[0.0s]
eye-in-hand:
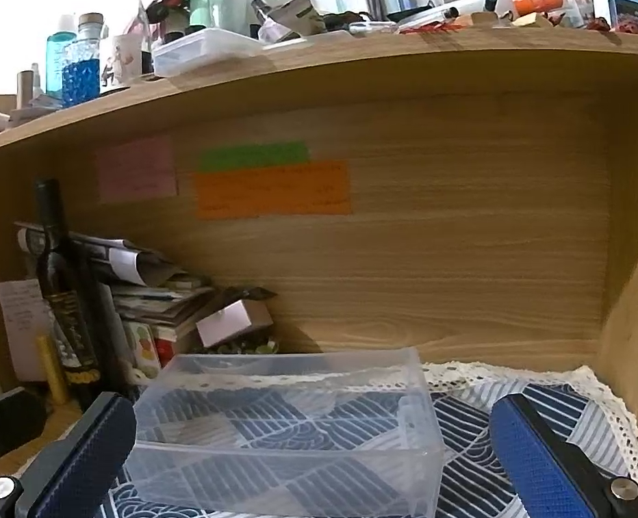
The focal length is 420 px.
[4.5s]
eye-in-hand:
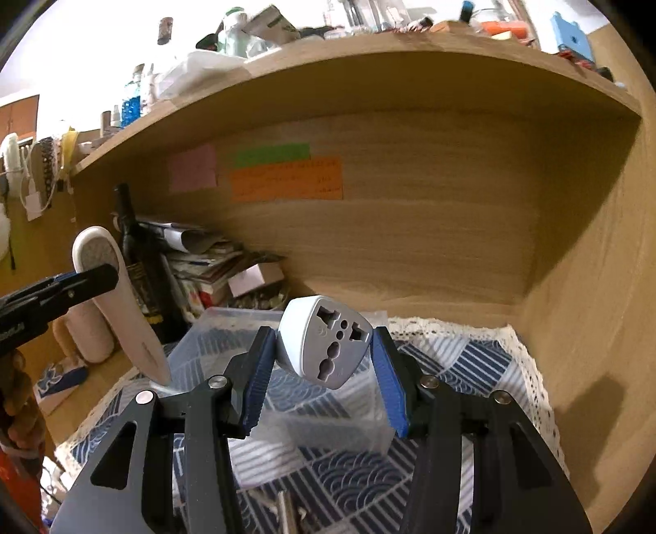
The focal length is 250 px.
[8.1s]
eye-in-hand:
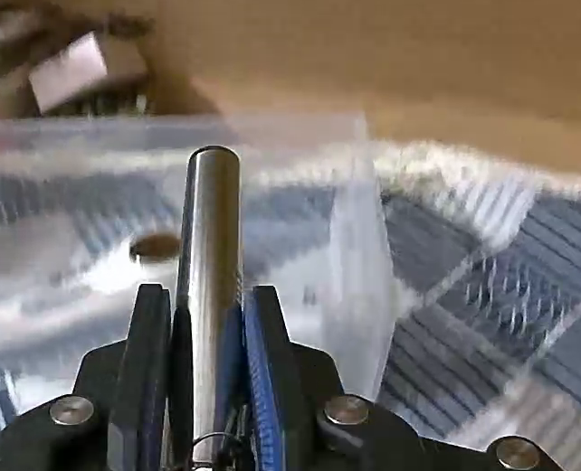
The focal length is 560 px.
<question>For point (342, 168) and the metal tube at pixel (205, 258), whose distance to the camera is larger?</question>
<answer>Point (342, 168)</answer>
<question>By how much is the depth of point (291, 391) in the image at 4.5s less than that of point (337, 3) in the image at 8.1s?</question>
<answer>9.7 centimetres</answer>
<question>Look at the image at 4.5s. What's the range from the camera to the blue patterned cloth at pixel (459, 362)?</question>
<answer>29.8 centimetres</answer>
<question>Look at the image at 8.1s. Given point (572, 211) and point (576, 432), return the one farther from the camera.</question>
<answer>Point (572, 211)</answer>
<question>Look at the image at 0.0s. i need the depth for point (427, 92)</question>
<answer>40.2 centimetres</answer>
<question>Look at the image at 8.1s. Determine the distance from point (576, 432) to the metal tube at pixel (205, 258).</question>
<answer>20.8 centimetres</answer>
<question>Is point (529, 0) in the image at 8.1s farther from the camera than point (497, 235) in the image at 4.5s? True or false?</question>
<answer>True</answer>
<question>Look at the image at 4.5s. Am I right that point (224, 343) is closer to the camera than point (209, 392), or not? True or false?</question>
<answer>False</answer>
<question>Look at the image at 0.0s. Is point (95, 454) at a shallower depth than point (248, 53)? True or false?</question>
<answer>True</answer>
